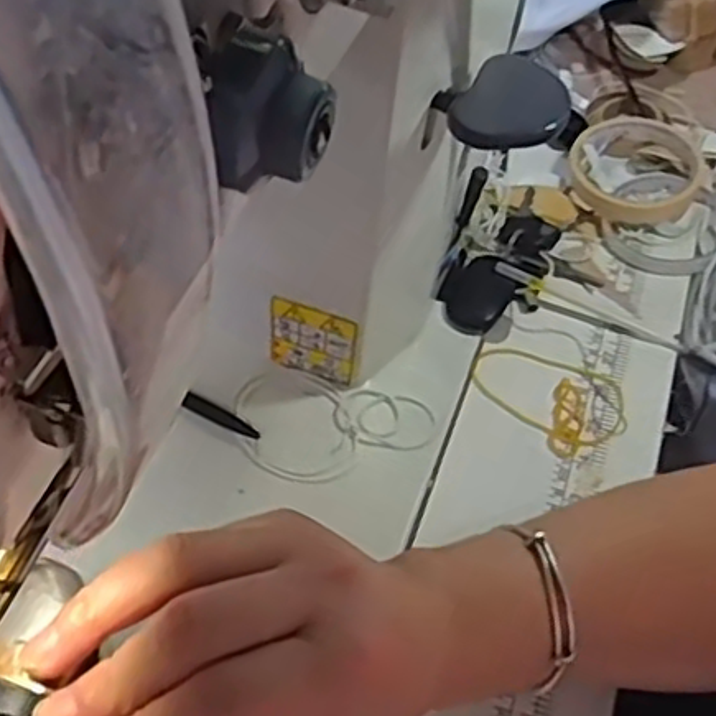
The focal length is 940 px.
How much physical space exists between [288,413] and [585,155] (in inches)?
10.99

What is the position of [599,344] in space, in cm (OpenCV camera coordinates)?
(14.6, -0.8, 55.6)

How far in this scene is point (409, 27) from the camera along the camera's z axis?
1.136 feet

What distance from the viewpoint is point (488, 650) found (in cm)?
32.1

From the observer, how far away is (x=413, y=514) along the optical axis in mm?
501

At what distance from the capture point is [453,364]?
0.554 m

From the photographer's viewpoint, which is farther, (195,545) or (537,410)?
(537,410)

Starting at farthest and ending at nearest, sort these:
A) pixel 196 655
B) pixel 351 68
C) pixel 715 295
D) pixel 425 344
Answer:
pixel 715 295, pixel 425 344, pixel 351 68, pixel 196 655

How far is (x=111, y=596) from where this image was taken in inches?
10.23

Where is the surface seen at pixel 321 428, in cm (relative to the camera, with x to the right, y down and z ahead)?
(-2.0, 3.9, 52.0)

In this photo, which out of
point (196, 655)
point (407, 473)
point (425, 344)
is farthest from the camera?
point (425, 344)

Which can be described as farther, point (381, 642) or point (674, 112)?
point (674, 112)

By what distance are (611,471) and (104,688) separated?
1.061ft

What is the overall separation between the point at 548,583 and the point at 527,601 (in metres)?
0.015

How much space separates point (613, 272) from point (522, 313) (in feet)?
0.233

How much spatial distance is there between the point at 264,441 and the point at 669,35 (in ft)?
1.479

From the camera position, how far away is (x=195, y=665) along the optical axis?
24.5 cm

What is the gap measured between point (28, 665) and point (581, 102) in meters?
0.573

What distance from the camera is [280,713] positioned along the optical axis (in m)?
0.249

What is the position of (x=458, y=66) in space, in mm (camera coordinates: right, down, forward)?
(43, -124, 392)

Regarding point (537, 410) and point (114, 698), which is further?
point (537, 410)

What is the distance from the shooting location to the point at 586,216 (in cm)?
61.6

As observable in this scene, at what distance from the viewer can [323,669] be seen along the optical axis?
0.254 meters
